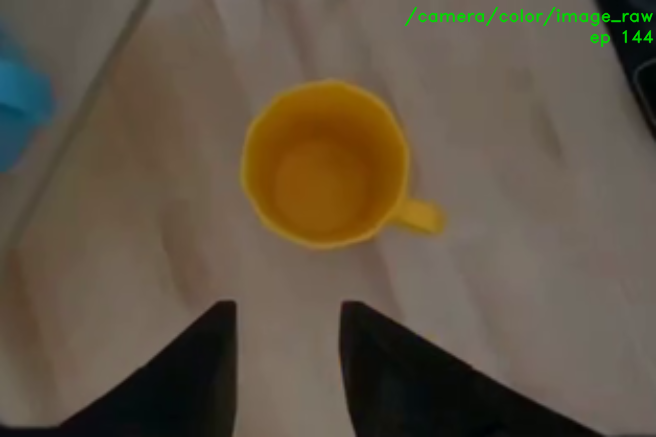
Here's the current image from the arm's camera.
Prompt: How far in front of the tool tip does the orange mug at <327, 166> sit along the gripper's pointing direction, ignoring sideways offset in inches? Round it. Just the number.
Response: 11

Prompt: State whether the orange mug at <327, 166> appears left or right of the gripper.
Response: right

